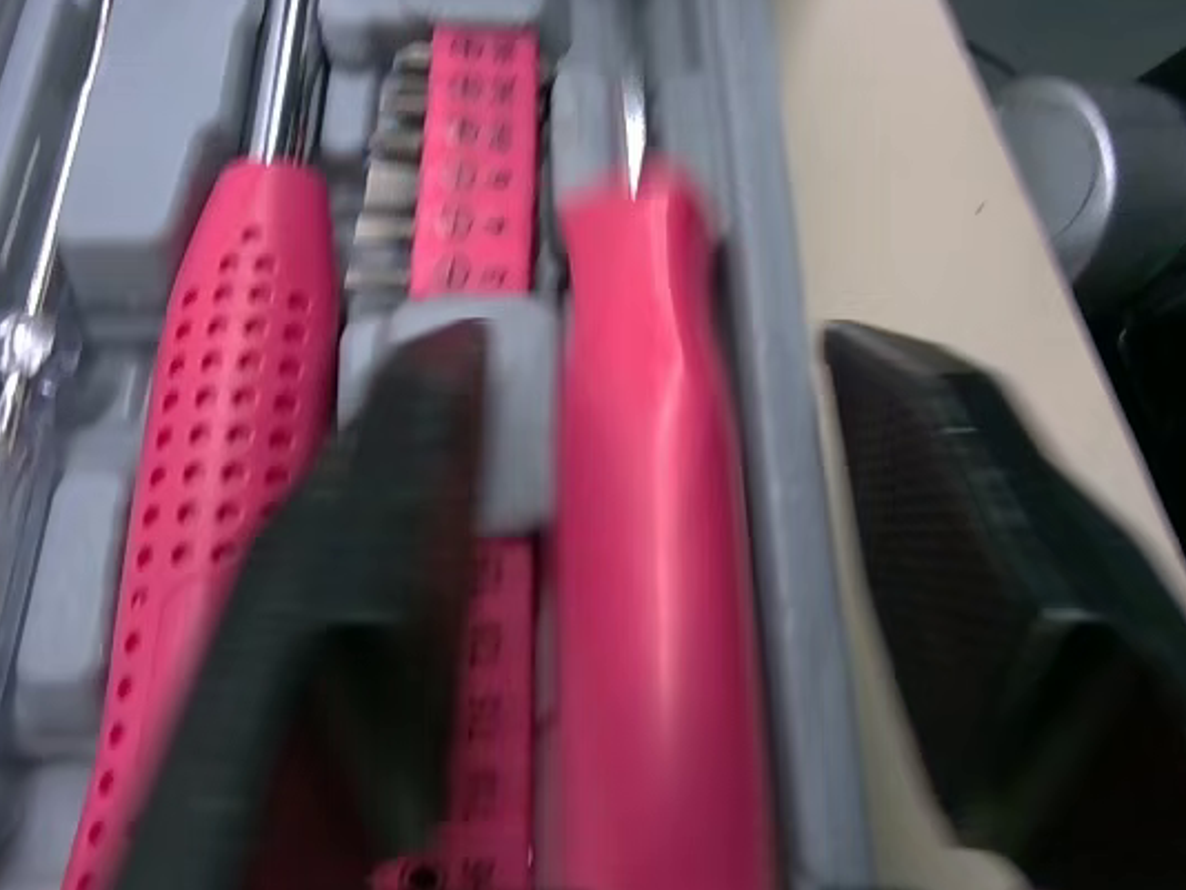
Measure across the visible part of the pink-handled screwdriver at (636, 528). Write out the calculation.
Physical size ≈ 2.2 cm
Endpoints: (554, 528), (747, 528)
Size in the image = 747 - 554 = 193 px
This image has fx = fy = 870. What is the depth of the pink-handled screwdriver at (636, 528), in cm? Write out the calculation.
Distance from the camera = focal length * physical size / size in the image = 870 * 2.2 / 193 = 9.9 cm
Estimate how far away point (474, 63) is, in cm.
12.5
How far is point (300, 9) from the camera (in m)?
0.13
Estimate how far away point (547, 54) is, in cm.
13.4
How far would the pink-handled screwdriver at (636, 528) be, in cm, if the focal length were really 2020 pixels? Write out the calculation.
Distance from the camera = focal length * physical size / size in the image = 2020 * 2.2 / 193 = 23.0 cm
